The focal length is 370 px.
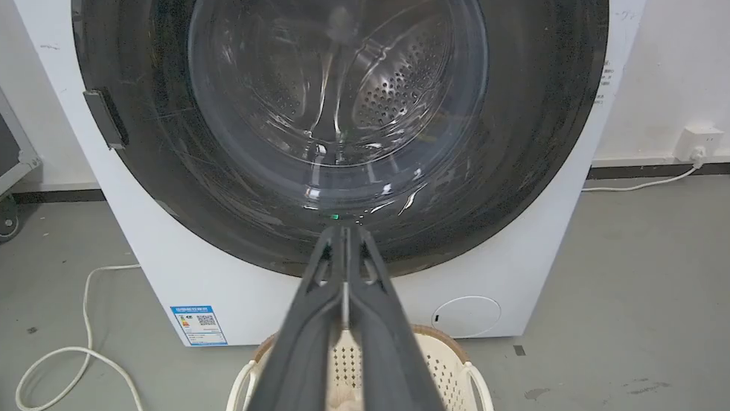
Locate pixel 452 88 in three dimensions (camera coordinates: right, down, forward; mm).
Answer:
(96, -131, 415)

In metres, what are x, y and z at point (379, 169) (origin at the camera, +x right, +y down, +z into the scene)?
(0.017, -0.046, 0.474)

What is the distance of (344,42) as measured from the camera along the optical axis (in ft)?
1.279

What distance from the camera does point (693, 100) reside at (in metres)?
0.952

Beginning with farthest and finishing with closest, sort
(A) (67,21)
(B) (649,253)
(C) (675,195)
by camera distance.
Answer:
(C) (675,195) → (B) (649,253) → (A) (67,21)

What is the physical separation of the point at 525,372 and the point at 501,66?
514 millimetres

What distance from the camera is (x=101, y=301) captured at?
761 millimetres

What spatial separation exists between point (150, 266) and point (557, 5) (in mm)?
577

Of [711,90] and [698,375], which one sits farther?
[711,90]

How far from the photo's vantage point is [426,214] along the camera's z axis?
0.432m

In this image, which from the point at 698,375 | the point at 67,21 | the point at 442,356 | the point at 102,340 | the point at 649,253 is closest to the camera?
the point at 67,21

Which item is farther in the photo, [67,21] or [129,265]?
[129,265]

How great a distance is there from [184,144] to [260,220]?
0.120m

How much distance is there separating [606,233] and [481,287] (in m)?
0.540

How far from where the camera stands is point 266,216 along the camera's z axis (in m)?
0.441

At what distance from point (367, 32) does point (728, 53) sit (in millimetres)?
1049

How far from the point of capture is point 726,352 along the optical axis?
624 millimetres

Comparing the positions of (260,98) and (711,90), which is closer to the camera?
(260,98)

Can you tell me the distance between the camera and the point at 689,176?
1.080m

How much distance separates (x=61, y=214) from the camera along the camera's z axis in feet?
3.419

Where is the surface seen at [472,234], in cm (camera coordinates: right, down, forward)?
(12.6, 3.5, 43.6)

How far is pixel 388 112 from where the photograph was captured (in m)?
0.442

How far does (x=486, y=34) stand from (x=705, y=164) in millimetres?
1127
